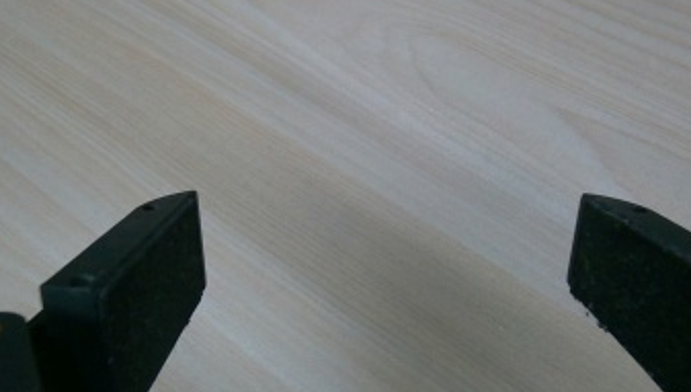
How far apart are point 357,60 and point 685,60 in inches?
5.39

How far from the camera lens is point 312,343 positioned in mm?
172

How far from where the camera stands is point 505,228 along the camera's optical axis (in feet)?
0.570

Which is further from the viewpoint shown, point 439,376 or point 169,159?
point 169,159

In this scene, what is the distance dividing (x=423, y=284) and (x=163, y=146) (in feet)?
0.429

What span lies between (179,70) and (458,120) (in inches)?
5.26

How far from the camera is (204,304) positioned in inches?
7.16

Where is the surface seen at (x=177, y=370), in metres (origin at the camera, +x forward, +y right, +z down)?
(0.176, -0.066, 0.068)

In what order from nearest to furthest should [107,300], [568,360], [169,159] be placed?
[107,300]
[568,360]
[169,159]

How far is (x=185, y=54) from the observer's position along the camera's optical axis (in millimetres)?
216

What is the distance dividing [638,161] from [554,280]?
5.9 centimetres

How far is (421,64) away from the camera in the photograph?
19.7 centimetres

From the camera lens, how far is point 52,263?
0.195 m

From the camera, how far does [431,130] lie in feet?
0.619

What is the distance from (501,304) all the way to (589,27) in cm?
12.6

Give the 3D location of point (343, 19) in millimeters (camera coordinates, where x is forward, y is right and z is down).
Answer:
(209, -1, -83)

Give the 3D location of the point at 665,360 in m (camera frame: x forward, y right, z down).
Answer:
(0.074, 0.053, 0.027)

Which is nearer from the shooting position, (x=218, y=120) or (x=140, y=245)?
(x=140, y=245)

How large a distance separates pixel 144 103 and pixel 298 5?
0.288 feet

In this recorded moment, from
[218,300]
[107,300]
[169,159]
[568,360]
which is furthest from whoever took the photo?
[169,159]

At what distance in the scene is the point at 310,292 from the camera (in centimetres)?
17.8

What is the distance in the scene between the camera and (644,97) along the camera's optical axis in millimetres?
180

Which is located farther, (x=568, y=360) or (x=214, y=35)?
(x=214, y=35)
